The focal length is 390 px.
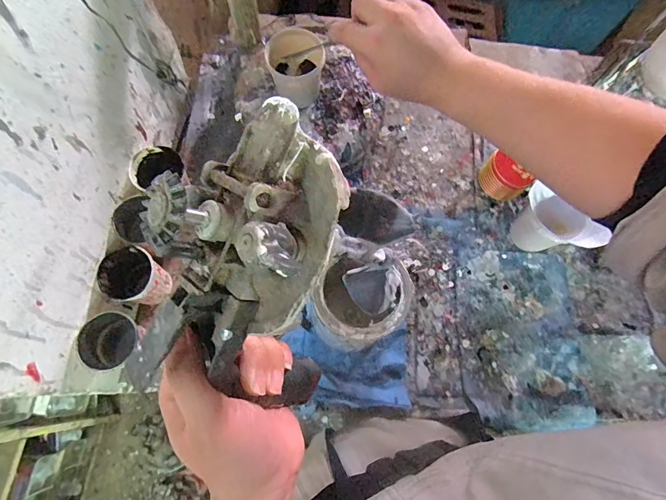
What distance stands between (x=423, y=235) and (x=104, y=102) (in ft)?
1.506

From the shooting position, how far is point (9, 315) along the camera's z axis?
36.9 centimetres

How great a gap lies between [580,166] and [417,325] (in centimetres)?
30.9

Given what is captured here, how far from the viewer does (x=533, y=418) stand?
513 mm

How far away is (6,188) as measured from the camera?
13.38 inches

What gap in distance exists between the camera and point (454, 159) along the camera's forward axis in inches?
25.96

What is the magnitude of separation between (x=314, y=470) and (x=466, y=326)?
29.1cm

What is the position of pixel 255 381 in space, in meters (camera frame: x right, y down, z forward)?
(-0.050, 0.085, 0.254)

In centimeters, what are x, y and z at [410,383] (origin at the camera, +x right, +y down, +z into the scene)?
(10.5, 18.2, 53.4)

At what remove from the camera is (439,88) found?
0.389 meters

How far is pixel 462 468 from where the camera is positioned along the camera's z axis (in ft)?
0.990

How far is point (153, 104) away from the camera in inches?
21.93

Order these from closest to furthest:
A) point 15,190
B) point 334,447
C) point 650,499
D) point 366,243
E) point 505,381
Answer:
point 650,499, point 366,243, point 15,190, point 334,447, point 505,381

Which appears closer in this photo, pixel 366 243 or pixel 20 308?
pixel 366 243

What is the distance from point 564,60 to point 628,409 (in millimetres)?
629

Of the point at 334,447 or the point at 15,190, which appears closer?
the point at 15,190

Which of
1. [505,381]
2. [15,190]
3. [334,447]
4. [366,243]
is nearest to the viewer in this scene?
[366,243]

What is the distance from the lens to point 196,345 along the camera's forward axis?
23.9 centimetres

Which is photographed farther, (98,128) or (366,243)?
(98,128)

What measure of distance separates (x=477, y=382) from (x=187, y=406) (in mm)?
428

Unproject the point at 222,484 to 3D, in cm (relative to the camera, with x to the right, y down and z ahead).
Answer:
(-6.9, 14.6, 24.4)

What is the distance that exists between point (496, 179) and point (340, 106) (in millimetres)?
266

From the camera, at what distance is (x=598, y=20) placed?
1345mm
